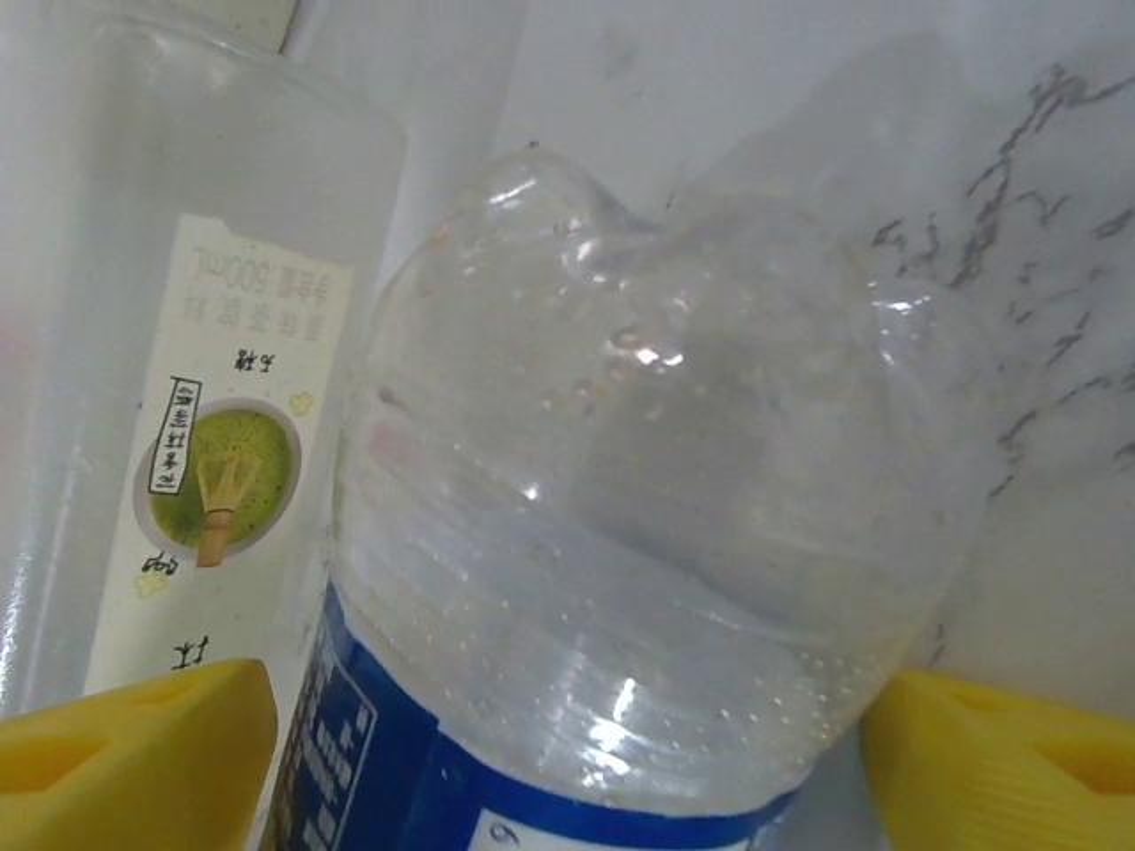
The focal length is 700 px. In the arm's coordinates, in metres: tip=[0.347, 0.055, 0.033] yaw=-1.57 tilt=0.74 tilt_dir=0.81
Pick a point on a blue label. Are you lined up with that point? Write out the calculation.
Blue label: at (405, 770)
Going straight down, the gripper lands at: (571, 700)
Gap right in the picture ~ -0.004 m
Gap up in the picture ~ -0.001 m
Picture right, in the arm's axes = (cos(yaw), sin(yaw)) = (cos(-1.57), sin(-1.57)) = (0.001, -1.000)
Picture up, in the arm's axes = (-sin(yaw), cos(yaw)) = (1.000, 0.001)
Move = gap right * picture right + gap up * picture up = -0.004 * (0.001, -1.000) + (-0.001) * (1.000, 0.001) = (-0.001, 0.004) m
Goal = tip + move = (0.347, 0.055) + (-0.001, 0.004) = (0.346, 0.059) m
Distance to move = sqrt((-0.001)**2 + 0.004**2) = 0.004 m
Lined up (within 0.02 m)? 0.004 < 0.02, so yes
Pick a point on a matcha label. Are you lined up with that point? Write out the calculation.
Matcha label: at (213, 461)
Going straight down, the gripper lands at: (571, 700)
Gap right in the picture ~ -0.062 m
Gap up in the picture ~ 0.033 m
Picture right, in the arm's axes = (cos(yaw), sin(yaw)) = (cos(-1.57), sin(-1.57)) = (0.001, -1.000)
Picture up, in the arm's axes = (-sin(yaw), cos(yaw)) = (1.000, 0.001)
Move = gap right * picture right + gap up * picture up = -0.062 * (0.001, -1.000) + 0.033 * (1.000, 0.001) = (0.033, 0.062) m
Goal = tip + move = (0.347, 0.055) + (0.033, 0.062) = (0.380, 0.117) m
Distance to move = sqrt(0.033**2 + 0.062**2) = 0.070 m
Lined up (within 0.02 m)? 0.070 >= 0.02, so no
